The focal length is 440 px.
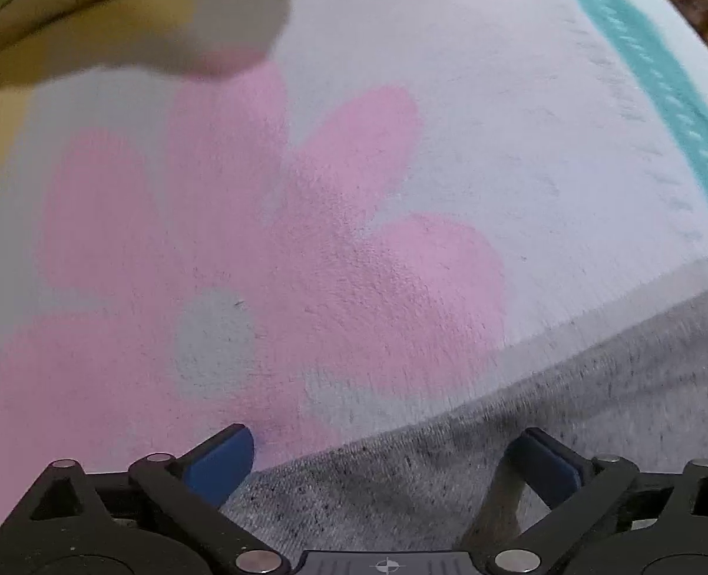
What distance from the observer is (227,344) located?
0.14 meters

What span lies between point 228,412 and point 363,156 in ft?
0.38

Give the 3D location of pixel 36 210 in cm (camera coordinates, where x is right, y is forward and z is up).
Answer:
(-14.0, 15.7, 3.8)

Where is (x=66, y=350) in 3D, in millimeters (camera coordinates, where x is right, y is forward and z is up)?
(-104, 134, -19)

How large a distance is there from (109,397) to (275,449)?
0.06 metres

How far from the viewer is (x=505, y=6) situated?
264mm

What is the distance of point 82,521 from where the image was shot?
0.206 ft

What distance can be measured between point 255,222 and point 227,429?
3.07 inches

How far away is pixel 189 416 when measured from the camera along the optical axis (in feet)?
0.42

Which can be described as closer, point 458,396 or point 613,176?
point 458,396

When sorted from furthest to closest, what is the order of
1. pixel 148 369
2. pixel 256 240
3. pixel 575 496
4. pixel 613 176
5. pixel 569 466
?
pixel 613 176 → pixel 256 240 → pixel 148 369 → pixel 569 466 → pixel 575 496

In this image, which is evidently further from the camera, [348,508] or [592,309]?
[592,309]

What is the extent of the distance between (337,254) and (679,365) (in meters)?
0.15

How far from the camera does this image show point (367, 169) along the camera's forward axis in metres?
0.18

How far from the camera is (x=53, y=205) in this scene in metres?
0.16

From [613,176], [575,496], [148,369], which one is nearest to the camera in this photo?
[575,496]

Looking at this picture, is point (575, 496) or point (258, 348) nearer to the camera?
point (575, 496)

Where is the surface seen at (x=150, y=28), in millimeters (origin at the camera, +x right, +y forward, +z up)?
(-124, 213, 159)

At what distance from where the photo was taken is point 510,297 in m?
0.16

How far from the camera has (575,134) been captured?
0.681 feet

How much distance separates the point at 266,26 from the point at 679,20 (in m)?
0.50

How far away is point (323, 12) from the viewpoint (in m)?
0.23

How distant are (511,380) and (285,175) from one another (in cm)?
11.5
